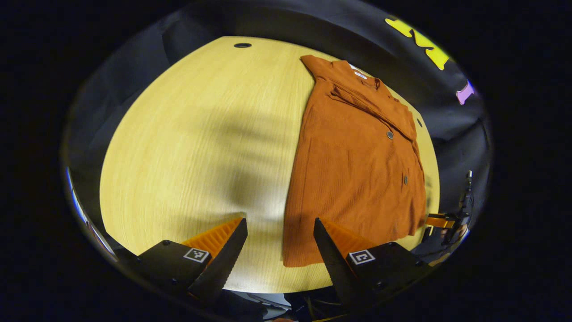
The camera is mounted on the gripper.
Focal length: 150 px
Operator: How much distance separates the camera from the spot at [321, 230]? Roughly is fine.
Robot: The camera is 0.12 metres from the spot at [321, 230].
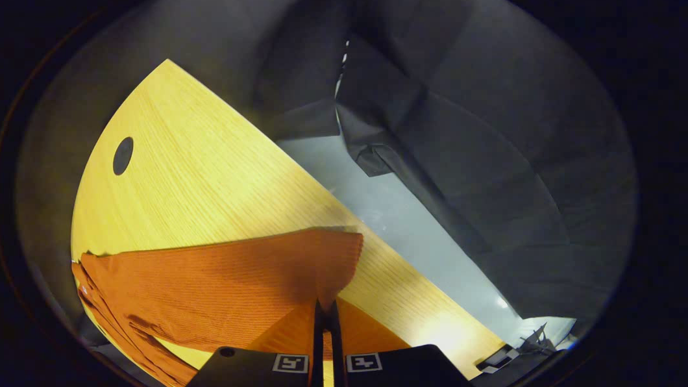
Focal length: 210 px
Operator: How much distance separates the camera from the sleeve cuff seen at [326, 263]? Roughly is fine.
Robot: The camera is 0.13 metres from the sleeve cuff seen at [326, 263].
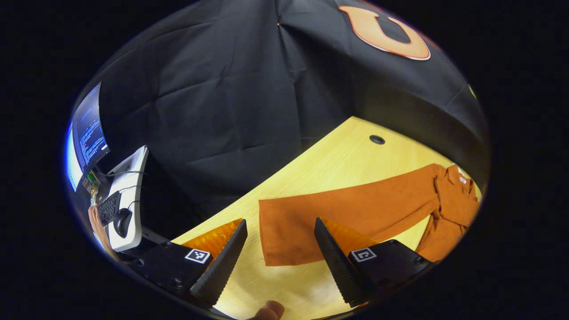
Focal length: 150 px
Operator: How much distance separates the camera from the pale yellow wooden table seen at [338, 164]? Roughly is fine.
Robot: The camera is 0.30 metres from the pale yellow wooden table seen at [338, 164].
